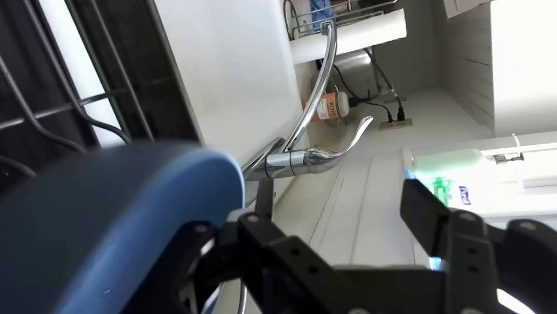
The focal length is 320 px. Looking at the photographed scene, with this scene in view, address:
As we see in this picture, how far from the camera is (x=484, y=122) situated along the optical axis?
2.928 feet

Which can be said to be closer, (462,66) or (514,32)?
(514,32)

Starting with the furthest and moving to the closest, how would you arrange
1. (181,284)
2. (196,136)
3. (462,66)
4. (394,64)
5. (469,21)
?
(394,64) → (462,66) → (469,21) → (196,136) → (181,284)

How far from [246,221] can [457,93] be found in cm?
133.7

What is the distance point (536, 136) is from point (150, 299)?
2.754ft

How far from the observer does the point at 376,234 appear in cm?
55.0

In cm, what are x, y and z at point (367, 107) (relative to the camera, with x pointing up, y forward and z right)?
(20.5, 126.8, 34.2)

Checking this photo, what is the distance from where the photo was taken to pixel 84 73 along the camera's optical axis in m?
0.21

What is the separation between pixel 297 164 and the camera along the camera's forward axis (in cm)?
54.1

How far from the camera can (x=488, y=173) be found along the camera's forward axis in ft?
2.05

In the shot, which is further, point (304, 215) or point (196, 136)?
point (304, 215)

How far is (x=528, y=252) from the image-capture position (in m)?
0.11

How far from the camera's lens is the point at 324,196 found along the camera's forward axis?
0.73 m

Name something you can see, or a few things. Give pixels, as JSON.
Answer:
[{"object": "bowl", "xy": [209, 188]}]

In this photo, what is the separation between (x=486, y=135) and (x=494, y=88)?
0.12 meters

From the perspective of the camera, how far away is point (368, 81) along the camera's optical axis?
113.9 cm

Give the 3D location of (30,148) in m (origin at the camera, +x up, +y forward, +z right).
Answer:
(0.006, 0.197, -0.154)

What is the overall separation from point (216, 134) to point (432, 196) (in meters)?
0.64
